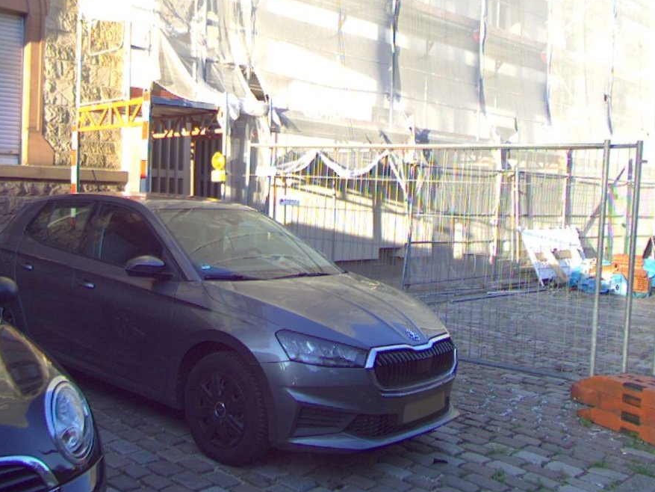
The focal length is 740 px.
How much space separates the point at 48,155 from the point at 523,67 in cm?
1205

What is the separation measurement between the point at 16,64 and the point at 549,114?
34.1 feet

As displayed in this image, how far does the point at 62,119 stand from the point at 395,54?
5.23 m

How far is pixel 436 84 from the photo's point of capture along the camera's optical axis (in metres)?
15.0

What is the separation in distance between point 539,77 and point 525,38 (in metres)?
3.69

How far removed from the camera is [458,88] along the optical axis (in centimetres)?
1559

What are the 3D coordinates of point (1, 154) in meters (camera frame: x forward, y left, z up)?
(8.62, 4.01, 1.07)

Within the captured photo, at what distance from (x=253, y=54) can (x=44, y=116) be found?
3.62 m

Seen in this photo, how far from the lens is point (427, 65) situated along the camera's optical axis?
1456 cm

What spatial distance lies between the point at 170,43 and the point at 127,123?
3.37ft

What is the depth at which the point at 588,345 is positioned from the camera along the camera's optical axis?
8.54m

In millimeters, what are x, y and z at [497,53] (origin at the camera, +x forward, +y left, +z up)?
(16643, -3571, 3992)

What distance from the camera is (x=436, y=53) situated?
48.9 ft

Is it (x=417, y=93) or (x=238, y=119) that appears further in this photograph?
(x=417, y=93)

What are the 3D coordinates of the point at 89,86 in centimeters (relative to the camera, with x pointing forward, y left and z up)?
(923, 309, 199)

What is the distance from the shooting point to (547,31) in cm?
1836

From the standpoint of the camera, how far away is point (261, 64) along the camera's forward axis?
11338 mm

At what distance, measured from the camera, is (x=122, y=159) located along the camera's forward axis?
969 cm

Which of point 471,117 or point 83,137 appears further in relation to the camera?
point 471,117

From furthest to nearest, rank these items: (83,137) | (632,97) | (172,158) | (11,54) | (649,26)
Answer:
1. (649,26)
2. (632,97)
3. (172,158)
4. (83,137)
5. (11,54)

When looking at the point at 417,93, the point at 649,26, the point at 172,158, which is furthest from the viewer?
the point at 649,26

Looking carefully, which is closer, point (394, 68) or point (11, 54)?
point (11, 54)

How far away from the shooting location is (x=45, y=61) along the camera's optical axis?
8723 mm
